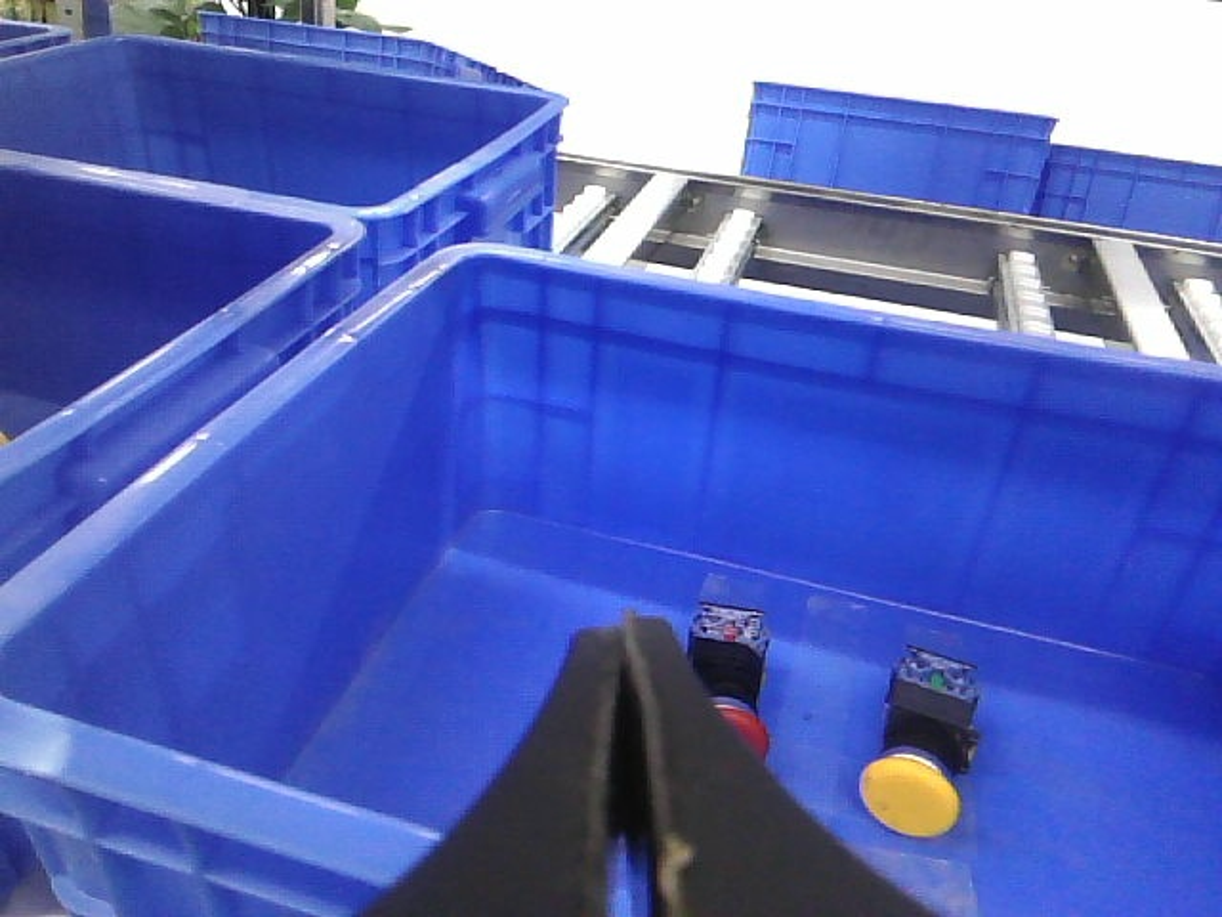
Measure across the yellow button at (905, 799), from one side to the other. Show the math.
Physical size ≈ 3.2 cm
Opposite edges: (882, 823), (937, 768)
Apparent size = √((937 − 882)² + (823 − 768)²) = 78 px
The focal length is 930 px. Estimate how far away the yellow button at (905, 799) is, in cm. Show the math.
Depth = focal length × physical size ÷ apparent size = 930 × 3.2 ÷ 78 = 38.2 cm
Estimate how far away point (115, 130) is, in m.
0.823
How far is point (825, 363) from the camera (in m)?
0.425
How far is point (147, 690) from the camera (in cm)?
28.5
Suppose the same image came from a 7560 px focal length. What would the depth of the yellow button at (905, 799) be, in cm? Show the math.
Depth = focal length × physical size ÷ apparent size = 7560 × 3.2 ÷ 78 = 310.2 cm
